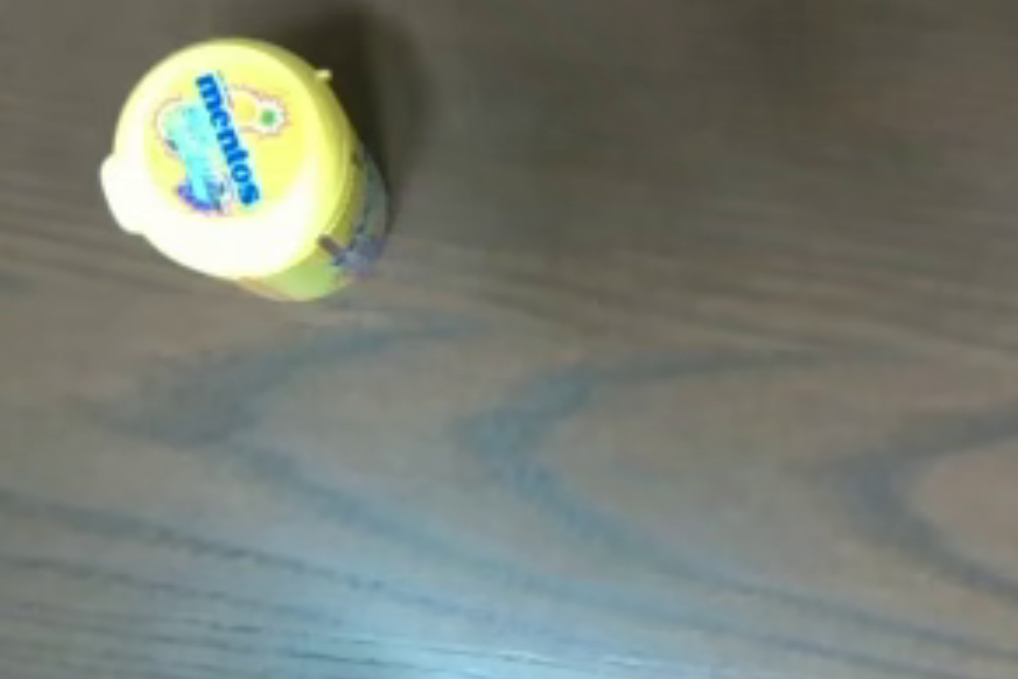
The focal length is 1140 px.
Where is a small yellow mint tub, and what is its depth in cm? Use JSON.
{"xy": [243, 180], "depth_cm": 26.1}
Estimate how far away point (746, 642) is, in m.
0.34
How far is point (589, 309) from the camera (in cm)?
34.8
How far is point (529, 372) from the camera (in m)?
0.35
